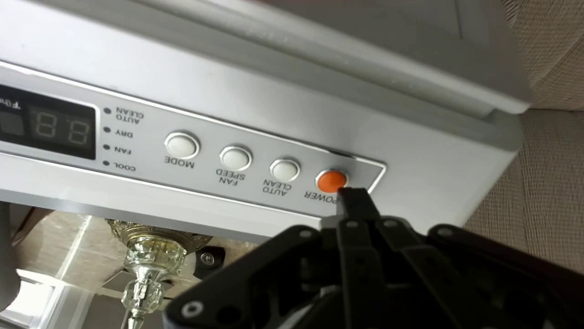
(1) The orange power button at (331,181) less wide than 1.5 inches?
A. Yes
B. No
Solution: A
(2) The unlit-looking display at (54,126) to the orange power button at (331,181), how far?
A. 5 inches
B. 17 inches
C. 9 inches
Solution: A
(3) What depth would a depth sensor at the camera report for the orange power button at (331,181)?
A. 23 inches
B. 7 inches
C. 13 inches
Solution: B
